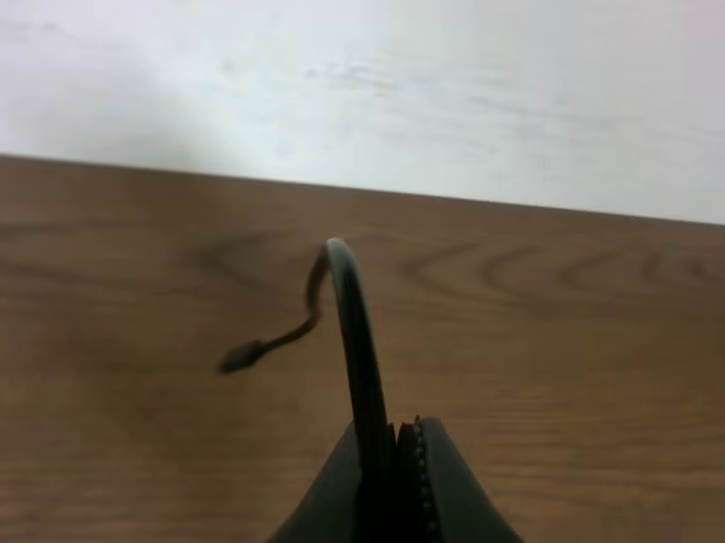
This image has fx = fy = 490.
the point at x=473, y=30 depth value ... 40 centimeters
nearer the camera, the point at x=157, y=97 or the point at x=665, y=175 ... the point at x=157, y=97
the point at x=478, y=95 camera depth ... 46 centimeters
the point at x=686, y=109 depth ... 50 centimeters
the point at x=478, y=249 camera range ... 56 centimeters
